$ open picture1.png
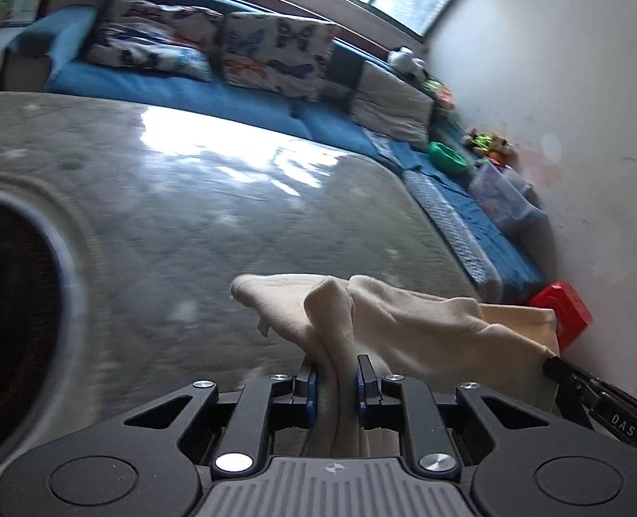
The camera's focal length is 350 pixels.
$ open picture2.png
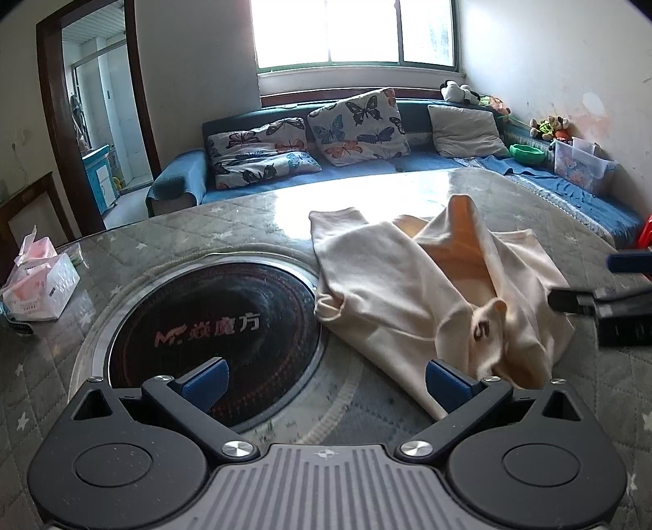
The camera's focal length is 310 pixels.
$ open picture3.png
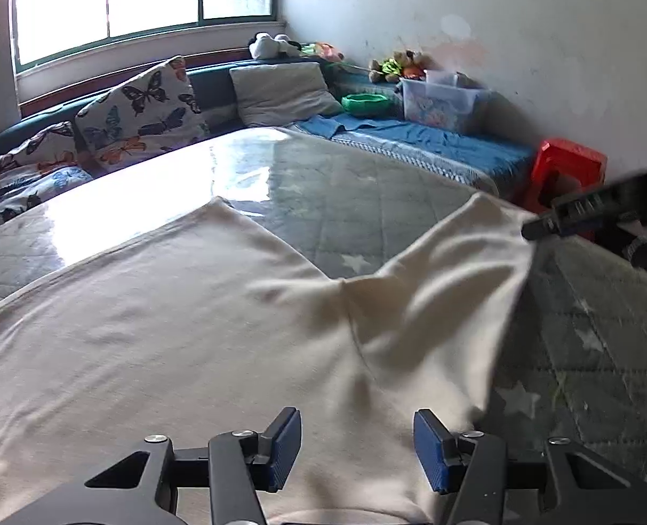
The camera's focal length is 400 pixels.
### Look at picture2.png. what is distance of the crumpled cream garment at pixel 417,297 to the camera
262 mm.

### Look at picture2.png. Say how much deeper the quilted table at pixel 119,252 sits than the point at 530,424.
378 mm, approximately.

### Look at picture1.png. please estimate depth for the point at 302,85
Roughly 1747 mm from the viewpoint.

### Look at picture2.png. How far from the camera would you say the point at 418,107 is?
Approximately 1951 mm.

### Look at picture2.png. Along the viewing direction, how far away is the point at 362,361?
239 mm from the camera.

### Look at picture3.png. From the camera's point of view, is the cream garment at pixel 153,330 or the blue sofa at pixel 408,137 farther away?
the blue sofa

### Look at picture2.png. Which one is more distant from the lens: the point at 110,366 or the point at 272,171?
The point at 272,171 is the more distant one.

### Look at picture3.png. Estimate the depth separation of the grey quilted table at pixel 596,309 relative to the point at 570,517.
Depth difference is 194 mm.

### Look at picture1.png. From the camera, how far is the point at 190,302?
It's about 251 mm away.

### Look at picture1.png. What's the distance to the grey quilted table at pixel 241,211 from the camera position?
355 mm, roughly.

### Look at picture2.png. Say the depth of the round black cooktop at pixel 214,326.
Somewhere near 286 mm.

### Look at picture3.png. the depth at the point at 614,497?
Maybe 53 mm.

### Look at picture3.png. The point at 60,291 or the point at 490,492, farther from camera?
That would be the point at 60,291.

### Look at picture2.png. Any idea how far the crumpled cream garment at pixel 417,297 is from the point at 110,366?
It's about 308 mm.

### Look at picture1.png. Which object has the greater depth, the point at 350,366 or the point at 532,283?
The point at 532,283 sits farther back.

